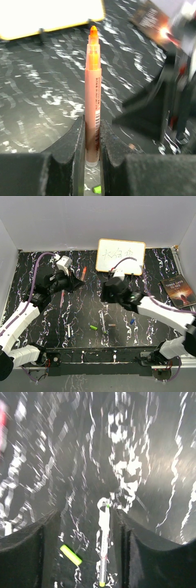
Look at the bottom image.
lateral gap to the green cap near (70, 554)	Left by 0.034 m.
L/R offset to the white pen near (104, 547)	Right by 0.023 m.
